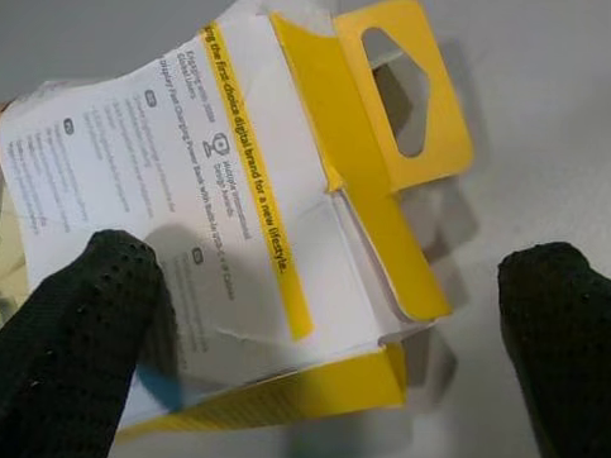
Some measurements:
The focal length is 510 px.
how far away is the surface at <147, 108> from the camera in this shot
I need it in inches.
4 inches

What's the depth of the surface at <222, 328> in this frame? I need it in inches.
4 inches

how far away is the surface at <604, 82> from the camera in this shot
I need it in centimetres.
12 centimetres

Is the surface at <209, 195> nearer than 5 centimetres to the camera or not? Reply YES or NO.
NO

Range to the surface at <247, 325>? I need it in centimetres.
10 centimetres

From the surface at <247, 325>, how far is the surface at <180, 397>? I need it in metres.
0.02 metres

